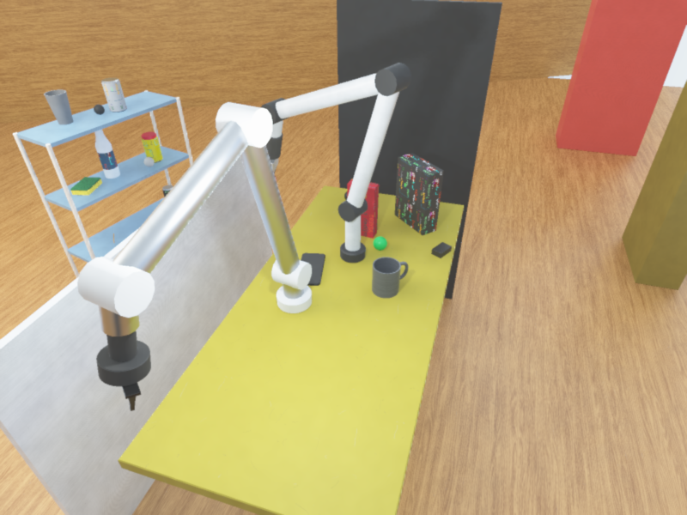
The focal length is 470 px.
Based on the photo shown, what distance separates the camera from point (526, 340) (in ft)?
6.403

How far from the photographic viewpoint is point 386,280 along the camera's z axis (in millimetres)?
1206

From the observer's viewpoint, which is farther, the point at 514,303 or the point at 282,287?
the point at 514,303

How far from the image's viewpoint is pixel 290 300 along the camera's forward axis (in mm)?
1185

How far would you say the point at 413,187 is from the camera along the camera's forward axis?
4.734 ft

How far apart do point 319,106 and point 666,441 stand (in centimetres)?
157.5

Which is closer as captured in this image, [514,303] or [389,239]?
[389,239]

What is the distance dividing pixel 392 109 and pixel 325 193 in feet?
2.237

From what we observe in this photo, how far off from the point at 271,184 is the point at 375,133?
31.2 cm

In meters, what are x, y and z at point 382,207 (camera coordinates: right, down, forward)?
(0.136, -0.175, 1.631)

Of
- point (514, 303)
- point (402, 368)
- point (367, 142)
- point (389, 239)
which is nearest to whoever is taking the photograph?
point (402, 368)

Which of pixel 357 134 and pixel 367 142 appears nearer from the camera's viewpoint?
pixel 367 142

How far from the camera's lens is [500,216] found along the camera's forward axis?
2753 mm

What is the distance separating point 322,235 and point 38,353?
814 mm

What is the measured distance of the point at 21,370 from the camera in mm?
947

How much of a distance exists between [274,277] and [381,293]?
28.6cm

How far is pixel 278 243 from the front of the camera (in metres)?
1.054

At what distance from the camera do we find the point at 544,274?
2.309m

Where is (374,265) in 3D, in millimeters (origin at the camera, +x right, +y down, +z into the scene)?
(83, 22, 1245)

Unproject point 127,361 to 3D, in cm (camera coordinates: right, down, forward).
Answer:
(-33.2, 16.1, 71.9)

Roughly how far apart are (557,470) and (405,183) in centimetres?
103.8

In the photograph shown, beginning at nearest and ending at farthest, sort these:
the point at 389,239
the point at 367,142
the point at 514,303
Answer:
1. the point at 367,142
2. the point at 389,239
3. the point at 514,303

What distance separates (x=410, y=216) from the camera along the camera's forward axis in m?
1.505
